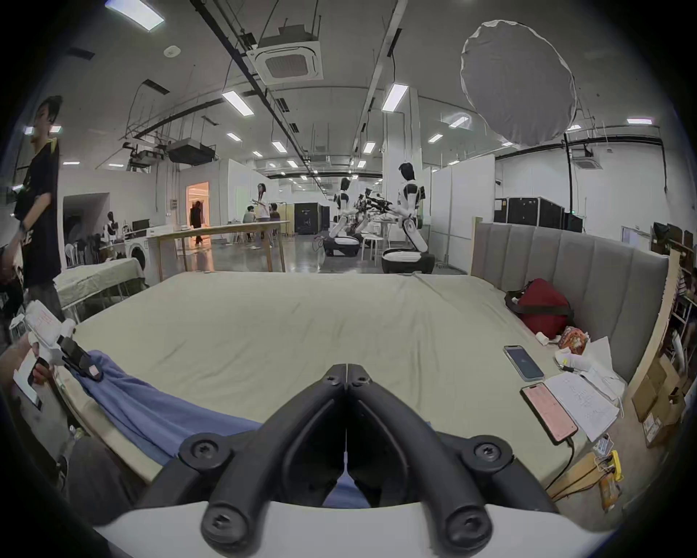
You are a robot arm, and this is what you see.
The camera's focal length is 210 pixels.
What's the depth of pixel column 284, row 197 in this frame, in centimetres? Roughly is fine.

754 cm.

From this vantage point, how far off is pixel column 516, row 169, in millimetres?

5122 mm.

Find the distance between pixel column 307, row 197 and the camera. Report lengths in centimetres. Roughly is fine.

767 cm.

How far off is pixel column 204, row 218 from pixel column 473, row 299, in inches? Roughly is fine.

331 in.

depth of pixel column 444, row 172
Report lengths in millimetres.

3163 mm.

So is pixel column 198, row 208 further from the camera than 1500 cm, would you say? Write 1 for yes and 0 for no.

0

